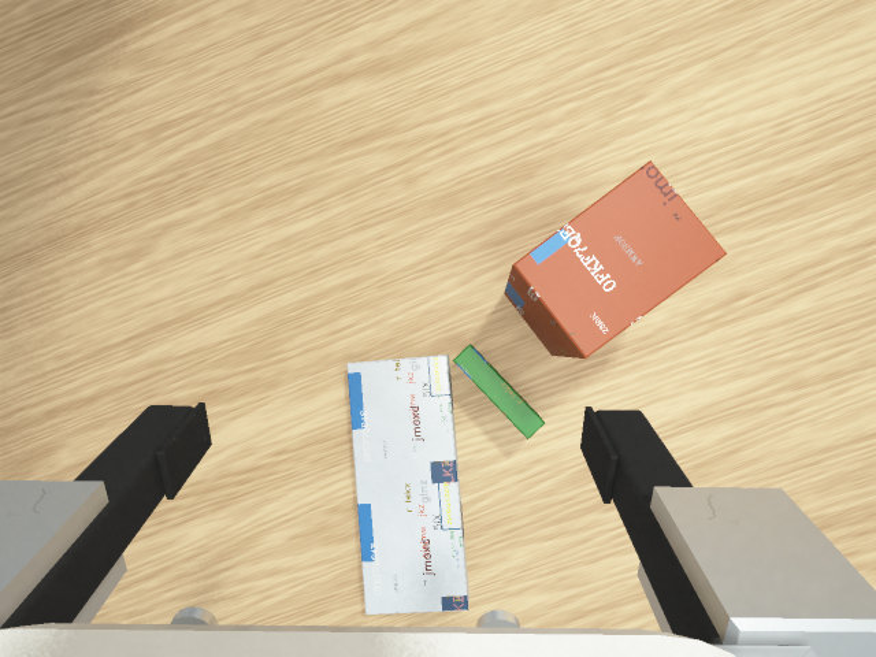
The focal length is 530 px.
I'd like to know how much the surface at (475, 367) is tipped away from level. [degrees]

0 deg.

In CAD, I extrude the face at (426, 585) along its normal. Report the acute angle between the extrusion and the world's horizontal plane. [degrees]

90 deg.

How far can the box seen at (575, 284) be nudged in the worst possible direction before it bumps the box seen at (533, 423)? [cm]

3.1cm.

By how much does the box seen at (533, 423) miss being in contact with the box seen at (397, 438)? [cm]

0.4cm.

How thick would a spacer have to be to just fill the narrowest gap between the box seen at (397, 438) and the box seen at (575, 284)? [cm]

5.1cm.

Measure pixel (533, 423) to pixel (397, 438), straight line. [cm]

8.3cm.

